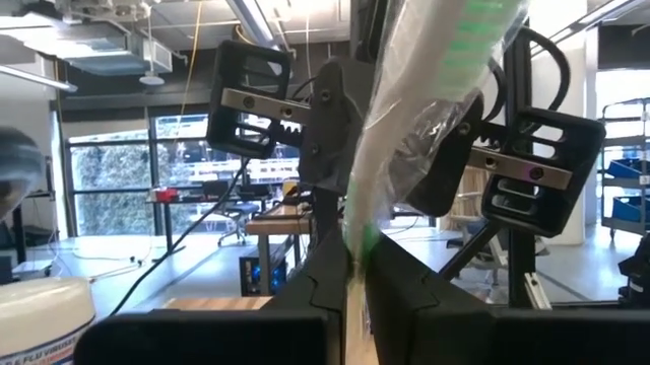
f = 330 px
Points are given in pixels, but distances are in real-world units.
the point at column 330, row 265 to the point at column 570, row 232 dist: 4.7 metres
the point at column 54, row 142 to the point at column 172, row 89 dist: 1.8 metres
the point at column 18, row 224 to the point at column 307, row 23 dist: 4.1 metres
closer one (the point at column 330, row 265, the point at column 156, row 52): the point at column 330, row 265
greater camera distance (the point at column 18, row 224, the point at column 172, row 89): the point at column 172, row 89
